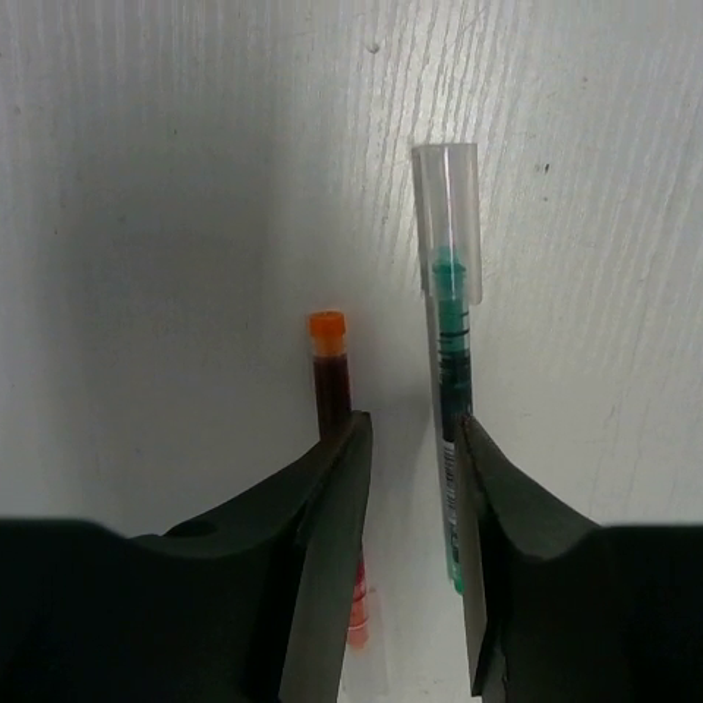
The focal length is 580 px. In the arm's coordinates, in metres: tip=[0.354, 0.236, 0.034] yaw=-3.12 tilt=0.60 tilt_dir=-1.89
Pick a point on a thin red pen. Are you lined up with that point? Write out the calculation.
Thin red pen: at (328, 384)
Spot straight below the gripper: (397, 393)
Error right in the image ≈ -0.020 m
Error up in the image ≈ 0.006 m
Image right, in the arm's axes = (cos(yaw), sin(yaw)) = (cos(-3.12), sin(-3.12)) = (-1.000, -0.022)
Image up, in the arm's axes = (-sin(yaw), cos(yaw)) = (0.022, -1.000)
Move = error right × image right + error up × image up = -0.020 × (-1.000, -0.022) + 0.006 × (0.022, -1.000) = (0.020, -0.006) m
New position = tip + move = (0.354, 0.236) + (0.020, -0.006) = (0.374, 0.230) m
Length of the move = √(0.020² + (-0.006)²) = 0.021 m
Lined up (within 0.02 m)? 0.021 ≥ 0.02, so no
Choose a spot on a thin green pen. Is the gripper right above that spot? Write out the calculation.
Thin green pen: at (450, 344)
Spot straight below the gripper: (397, 393)
Error right in the image ≈ 0.015 m
Error up in the image ≈ 0.016 m
Image right, in the arm's axes = (cos(yaw), sin(yaw)) = (cos(-3.12), sin(-3.12)) = (-1.000, -0.022)
Image up, in the arm's axes = (-sin(yaw), cos(yaw)) = (0.022, -1.000)
Move = error right × image right + error up × image up = 0.015 × (-1.000, -0.022) + 0.016 × (0.022, -1.000) = (-0.015, -0.016) m
New position = tip + move = (0.354, 0.236) + (-0.015, -0.016) = (0.339, 0.220) m
Length of the move = √((-0.015)² + (-0.016)²) = 0.022 m
Lined up (within 0.02 m)? 0.022 ≥ 0.02, so no
